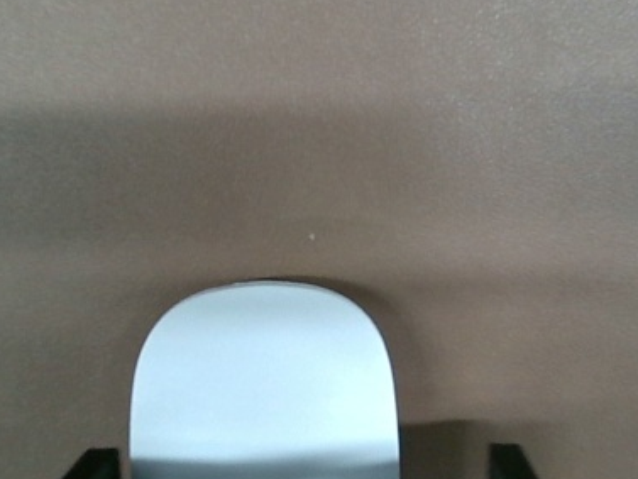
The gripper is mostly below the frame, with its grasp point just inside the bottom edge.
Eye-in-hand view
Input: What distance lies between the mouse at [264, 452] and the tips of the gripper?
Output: About 2.8 cm
